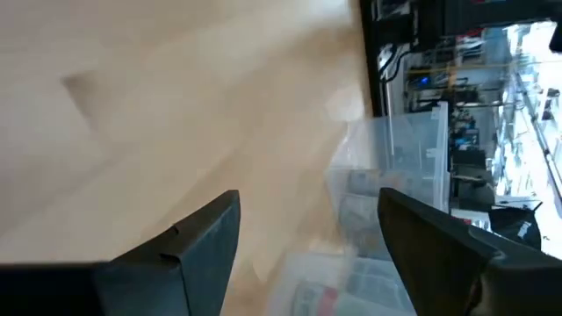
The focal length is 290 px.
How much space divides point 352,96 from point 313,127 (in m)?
0.178

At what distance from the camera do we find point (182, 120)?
7.70 inches

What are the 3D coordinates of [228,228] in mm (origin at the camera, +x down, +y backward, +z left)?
(22, -88, 15)

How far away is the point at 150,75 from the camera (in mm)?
174

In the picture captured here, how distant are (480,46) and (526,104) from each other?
3.553 feet

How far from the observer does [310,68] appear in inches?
14.38

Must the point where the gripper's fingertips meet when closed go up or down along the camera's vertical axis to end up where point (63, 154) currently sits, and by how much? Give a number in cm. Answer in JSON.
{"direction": "up", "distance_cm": 1.9}

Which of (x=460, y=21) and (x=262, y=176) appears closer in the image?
(x=262, y=176)

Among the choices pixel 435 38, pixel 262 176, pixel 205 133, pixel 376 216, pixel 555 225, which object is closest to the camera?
pixel 205 133

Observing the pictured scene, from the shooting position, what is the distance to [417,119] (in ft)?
1.392

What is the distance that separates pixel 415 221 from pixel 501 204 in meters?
3.677

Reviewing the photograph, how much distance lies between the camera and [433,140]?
1.176ft

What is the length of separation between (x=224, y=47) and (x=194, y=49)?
0.033m

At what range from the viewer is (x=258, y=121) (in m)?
0.272

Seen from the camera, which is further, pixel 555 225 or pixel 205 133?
pixel 555 225

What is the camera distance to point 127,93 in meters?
0.162

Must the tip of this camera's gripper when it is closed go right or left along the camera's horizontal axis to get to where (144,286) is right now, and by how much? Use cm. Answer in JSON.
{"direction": "left", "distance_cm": 3.2}

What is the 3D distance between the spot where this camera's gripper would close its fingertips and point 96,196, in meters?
0.114

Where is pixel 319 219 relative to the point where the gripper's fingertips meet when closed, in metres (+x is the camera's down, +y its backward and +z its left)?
(0.070, -0.292, -0.046)

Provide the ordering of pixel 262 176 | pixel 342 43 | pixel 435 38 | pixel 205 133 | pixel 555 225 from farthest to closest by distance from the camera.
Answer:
1. pixel 555 225
2. pixel 435 38
3. pixel 342 43
4. pixel 262 176
5. pixel 205 133

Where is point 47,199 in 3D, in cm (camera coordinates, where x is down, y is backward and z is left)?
(2.0, -13.1, 10.7)

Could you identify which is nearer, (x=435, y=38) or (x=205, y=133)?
(x=205, y=133)

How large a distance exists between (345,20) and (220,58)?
1.085 feet

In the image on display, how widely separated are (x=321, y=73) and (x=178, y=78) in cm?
24.8

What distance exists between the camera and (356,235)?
0.467 metres

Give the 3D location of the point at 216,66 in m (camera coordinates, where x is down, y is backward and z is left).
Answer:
(-0.070, -0.222, 0.048)

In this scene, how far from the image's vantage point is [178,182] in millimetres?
195
